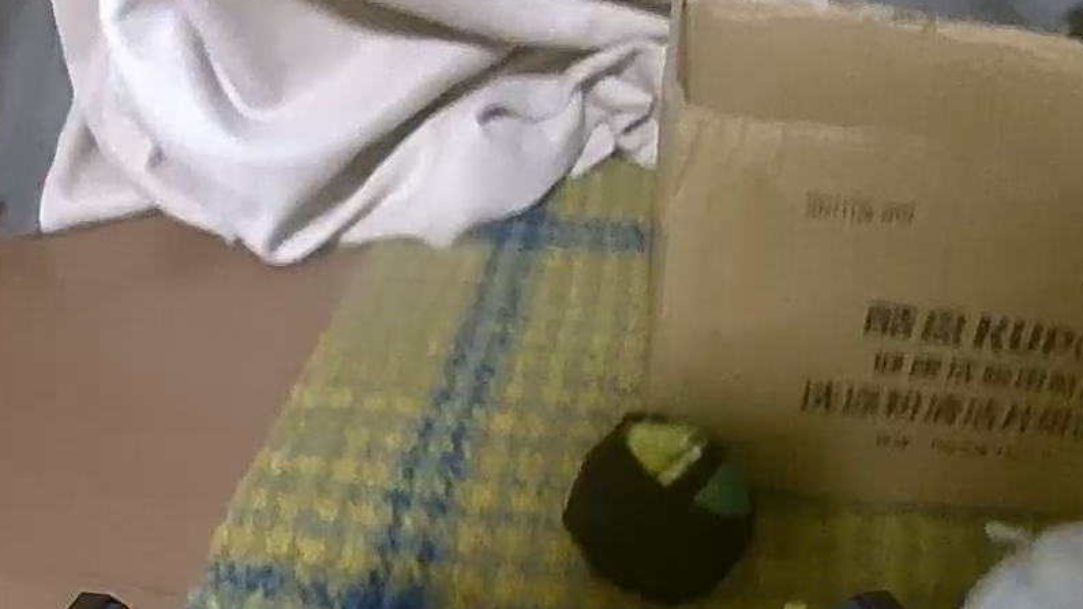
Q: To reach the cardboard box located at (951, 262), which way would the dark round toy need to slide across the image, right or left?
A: right
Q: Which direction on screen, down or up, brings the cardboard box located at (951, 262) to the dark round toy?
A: down
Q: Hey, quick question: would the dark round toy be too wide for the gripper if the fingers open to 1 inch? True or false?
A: true
